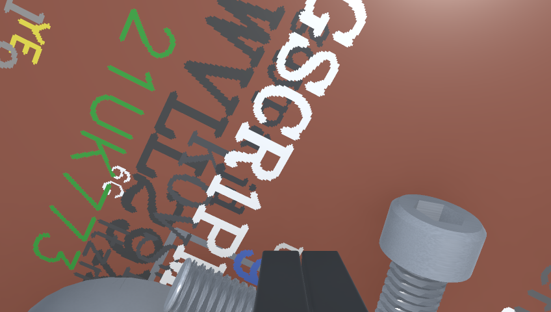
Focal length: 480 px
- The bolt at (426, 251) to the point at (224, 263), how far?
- Around 5.9 centimetres.
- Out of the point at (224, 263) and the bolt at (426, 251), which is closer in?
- Looks like the bolt at (426, 251).
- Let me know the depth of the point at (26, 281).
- It's roughly 14.4 centimetres from the lens.
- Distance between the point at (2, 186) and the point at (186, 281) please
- Looks like 5.9 centimetres.
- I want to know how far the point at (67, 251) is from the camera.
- Estimated at 14.1 centimetres.
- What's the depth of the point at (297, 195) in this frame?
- Its depth is about 13.6 centimetres.
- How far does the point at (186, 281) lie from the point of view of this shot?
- About 12.6 centimetres.
